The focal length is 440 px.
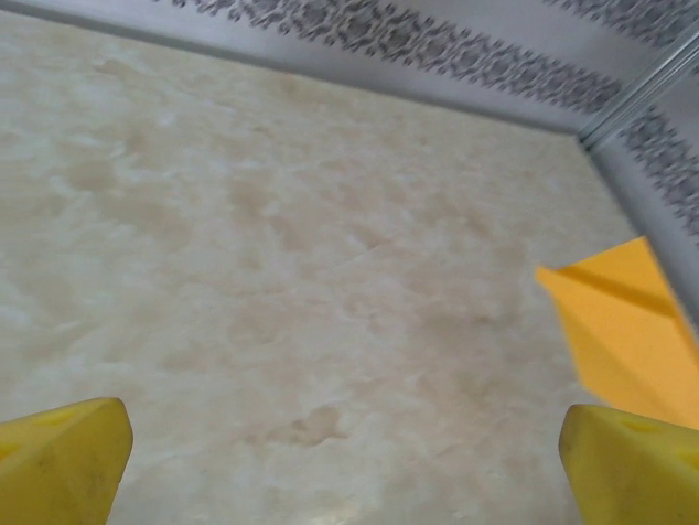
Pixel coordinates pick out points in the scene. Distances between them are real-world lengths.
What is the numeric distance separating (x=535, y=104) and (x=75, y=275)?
2.349ft

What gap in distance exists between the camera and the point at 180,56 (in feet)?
1.573

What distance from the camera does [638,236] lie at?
694 millimetres

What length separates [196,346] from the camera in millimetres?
319

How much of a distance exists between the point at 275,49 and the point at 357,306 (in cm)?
34.9

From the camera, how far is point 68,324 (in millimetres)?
292

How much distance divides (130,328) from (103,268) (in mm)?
53

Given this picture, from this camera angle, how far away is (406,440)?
0.348 metres

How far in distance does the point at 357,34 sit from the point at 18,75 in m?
0.371

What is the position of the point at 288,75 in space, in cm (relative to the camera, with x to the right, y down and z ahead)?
(-7.7, -23.4, 54.2)

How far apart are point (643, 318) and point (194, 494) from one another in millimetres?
319

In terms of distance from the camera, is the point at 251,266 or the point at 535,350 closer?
the point at 251,266

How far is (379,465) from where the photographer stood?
32.8 centimetres

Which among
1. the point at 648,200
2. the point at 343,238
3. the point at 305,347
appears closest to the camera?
the point at 305,347

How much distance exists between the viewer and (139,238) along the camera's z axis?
0.347 metres

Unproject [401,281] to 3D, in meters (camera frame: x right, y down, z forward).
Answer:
(0.052, 0.019, 0.436)

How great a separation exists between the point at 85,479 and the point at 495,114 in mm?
765

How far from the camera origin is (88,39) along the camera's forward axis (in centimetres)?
43.8

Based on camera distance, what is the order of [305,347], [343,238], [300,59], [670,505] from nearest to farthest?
1. [670,505]
2. [305,347]
3. [343,238]
4. [300,59]

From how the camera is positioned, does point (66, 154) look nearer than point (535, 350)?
Yes

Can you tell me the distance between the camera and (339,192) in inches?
18.41

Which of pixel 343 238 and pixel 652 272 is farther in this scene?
pixel 343 238

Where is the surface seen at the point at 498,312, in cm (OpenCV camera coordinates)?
(16.1, 5.4, 47.0)
